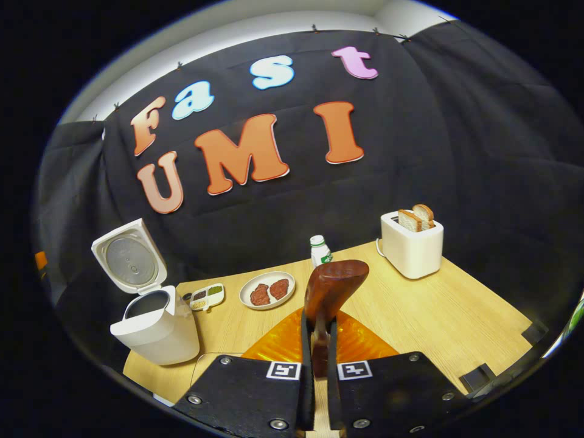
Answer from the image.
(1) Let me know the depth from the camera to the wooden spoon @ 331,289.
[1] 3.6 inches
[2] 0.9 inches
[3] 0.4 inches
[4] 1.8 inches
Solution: 1
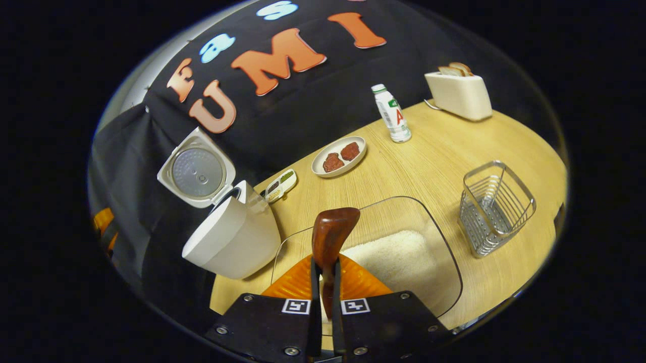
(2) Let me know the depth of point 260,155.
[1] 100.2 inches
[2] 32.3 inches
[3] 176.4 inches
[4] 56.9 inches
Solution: 2
